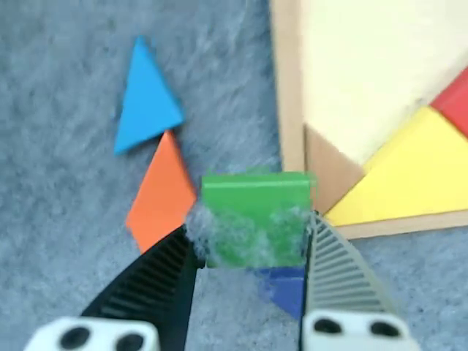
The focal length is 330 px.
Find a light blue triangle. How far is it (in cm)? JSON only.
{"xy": [151, 112], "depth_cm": 13.3}
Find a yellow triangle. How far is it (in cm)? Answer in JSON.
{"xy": [417, 177], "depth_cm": 14.2}
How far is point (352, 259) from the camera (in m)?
0.098
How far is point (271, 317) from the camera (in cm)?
19.1
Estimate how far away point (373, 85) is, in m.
0.133
